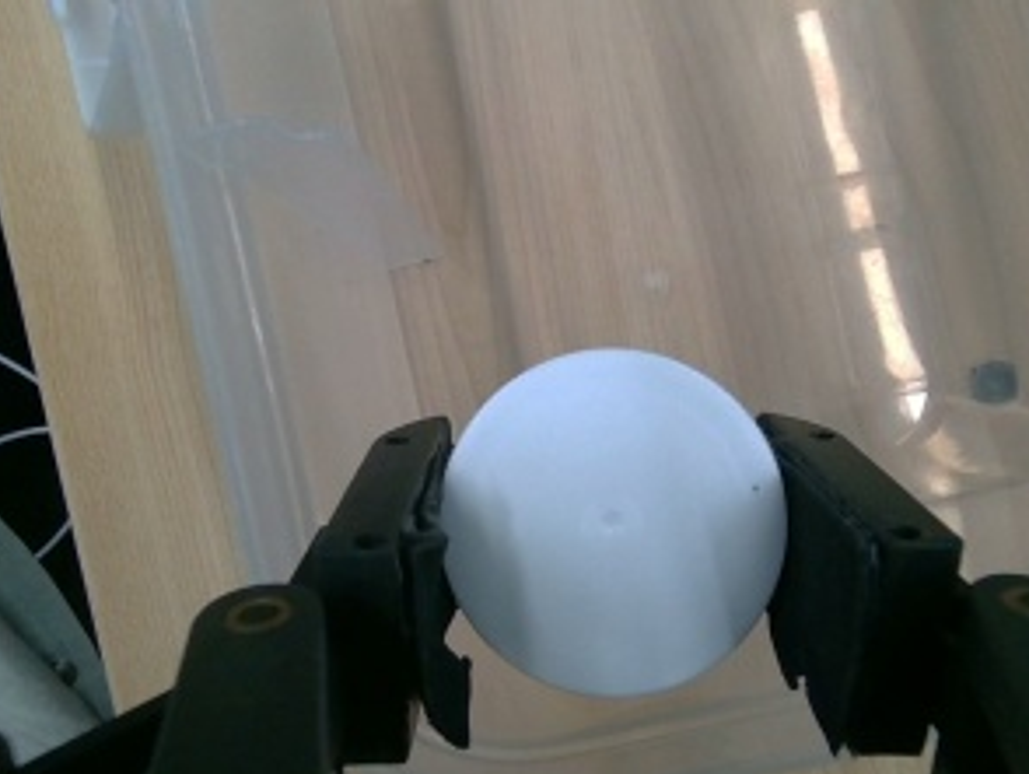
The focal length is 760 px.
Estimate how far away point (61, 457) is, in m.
0.21
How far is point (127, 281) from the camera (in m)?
0.21
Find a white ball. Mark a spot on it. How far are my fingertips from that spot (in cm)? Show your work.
Where the fingertips would meet: at (601, 464), depth ≈ 11.2 cm
White ball: at (610, 481), depth ≈ 8.7 cm
Forward = object depth - fingertip depth = 8.7 - 11.2 = -2.5 cm
Right of the fingertips ≈ -0.1 cm
Down from the fingertips ≈ 0.0 cm
Distance = sqrt(forward^2 + right^2 + down^2) = sqrt((-2.5)^2 + (-0.1)^2 + 0.0^2) = 2.5 cm
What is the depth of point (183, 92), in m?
0.20
